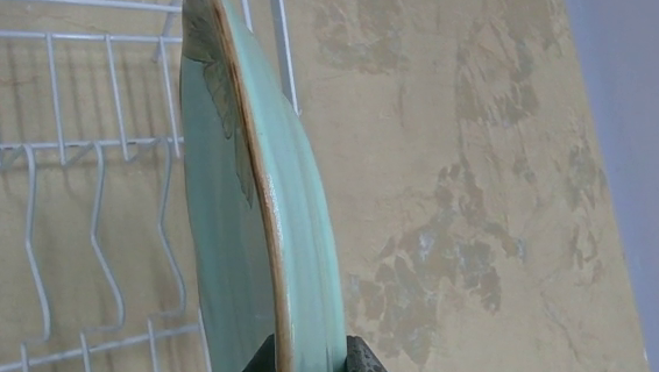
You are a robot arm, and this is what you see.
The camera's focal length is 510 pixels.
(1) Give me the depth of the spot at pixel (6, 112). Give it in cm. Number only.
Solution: 28
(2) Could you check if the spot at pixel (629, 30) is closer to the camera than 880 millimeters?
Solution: yes
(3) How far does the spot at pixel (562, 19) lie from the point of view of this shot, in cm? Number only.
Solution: 52
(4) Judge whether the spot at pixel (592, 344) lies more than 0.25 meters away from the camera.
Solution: yes
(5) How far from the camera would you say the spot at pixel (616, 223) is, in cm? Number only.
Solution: 50
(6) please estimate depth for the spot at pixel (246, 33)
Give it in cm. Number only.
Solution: 11
